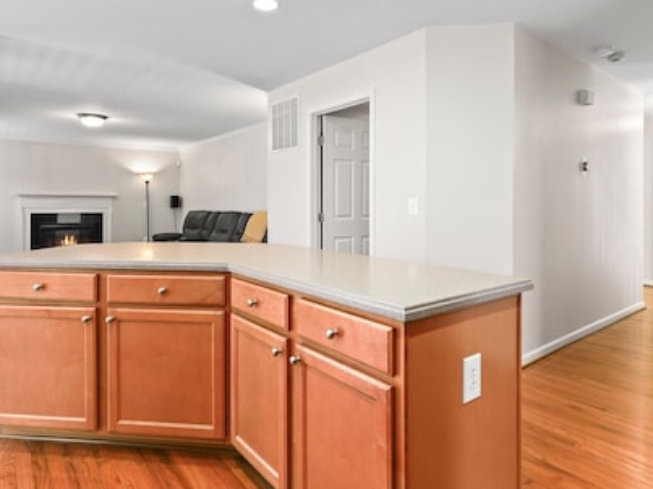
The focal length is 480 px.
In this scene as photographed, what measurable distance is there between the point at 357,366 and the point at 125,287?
1205 millimetres

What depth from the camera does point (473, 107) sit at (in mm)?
3213

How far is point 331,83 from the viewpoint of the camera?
13.3 feet

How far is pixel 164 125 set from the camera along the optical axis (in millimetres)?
7257

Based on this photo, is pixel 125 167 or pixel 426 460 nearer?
pixel 426 460

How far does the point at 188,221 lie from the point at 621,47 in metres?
7.16

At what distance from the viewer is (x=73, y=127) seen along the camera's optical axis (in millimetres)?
7432

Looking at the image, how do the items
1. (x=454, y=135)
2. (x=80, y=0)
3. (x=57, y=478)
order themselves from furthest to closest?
1. (x=454, y=135)
2. (x=80, y=0)
3. (x=57, y=478)

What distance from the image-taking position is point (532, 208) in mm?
3422

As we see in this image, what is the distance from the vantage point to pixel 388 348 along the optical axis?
1.26 m

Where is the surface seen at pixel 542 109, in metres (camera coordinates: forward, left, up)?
(3.44, -1.57, 0.99)

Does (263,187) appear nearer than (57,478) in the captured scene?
No

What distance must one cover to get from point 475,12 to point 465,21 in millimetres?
153

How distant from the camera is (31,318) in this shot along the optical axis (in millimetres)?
2157

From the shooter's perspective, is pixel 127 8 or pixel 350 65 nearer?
pixel 127 8

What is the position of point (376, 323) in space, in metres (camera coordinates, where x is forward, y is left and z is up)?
(1.30, -0.13, -0.21)

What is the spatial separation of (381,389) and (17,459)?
182cm

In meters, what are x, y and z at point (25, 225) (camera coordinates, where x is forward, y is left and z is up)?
(8.23, 5.27, 0.34)

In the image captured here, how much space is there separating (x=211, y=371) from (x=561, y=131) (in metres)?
3.15

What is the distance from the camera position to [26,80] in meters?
4.64

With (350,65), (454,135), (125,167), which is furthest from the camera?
(125,167)

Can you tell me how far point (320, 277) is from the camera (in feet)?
5.34

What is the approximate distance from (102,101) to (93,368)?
4422mm
